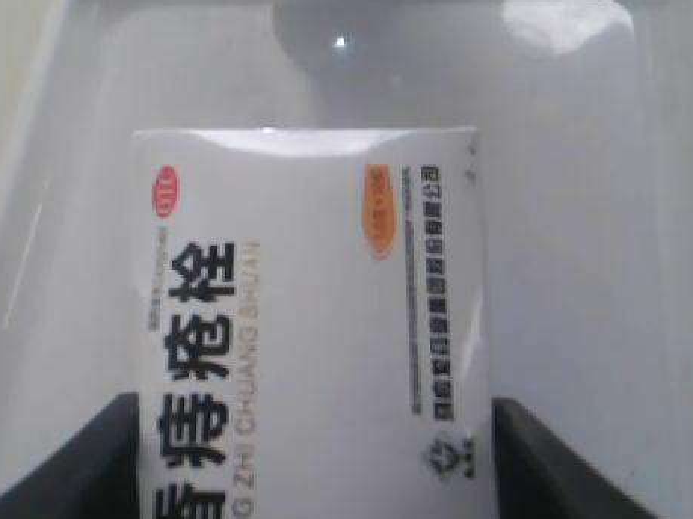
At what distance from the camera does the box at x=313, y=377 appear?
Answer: 10.0 centimeters
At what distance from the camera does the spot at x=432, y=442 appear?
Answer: 9.9 centimeters
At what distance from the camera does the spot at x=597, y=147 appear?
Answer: 19.9 centimeters
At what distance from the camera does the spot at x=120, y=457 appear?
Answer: 9.2 centimeters
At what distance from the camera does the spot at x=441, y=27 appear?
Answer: 22.0 centimeters
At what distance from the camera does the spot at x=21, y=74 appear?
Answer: 23.3 centimeters
